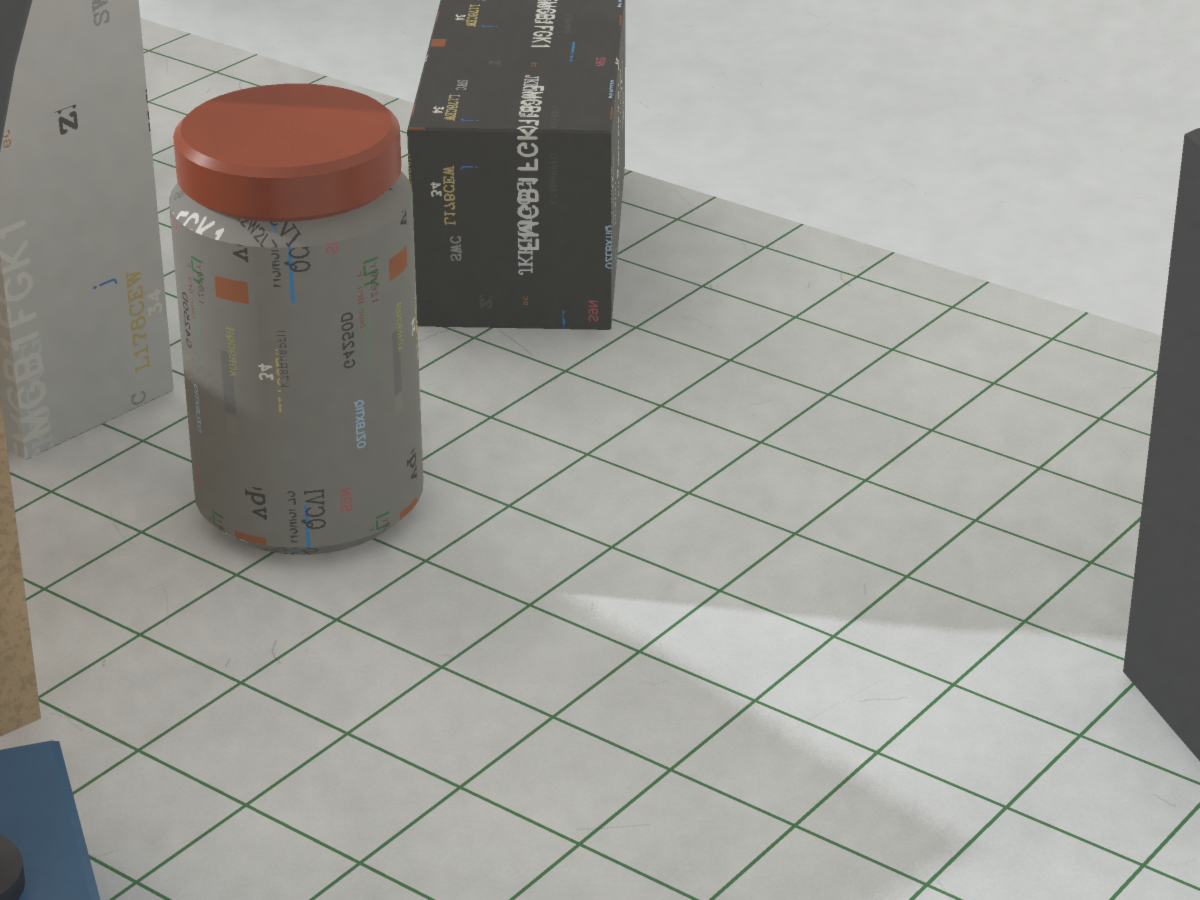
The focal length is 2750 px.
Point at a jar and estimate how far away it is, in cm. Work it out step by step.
Location: (298, 316)
Edges: (281, 84), (320, 553)
Apparent span = sqrt((320 - 281)^2 + (553 - 84)^2) = 471 px
Real span ≈ 12.5 cm
Distance = focal length * real span / apparent span = 2750 * 12.5 / 471 = 73.0 cm
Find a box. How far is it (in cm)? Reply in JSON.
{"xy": [519, 164], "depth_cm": 83.0}
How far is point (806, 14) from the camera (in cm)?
323.3
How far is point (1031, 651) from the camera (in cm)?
70.4
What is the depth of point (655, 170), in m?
2.850
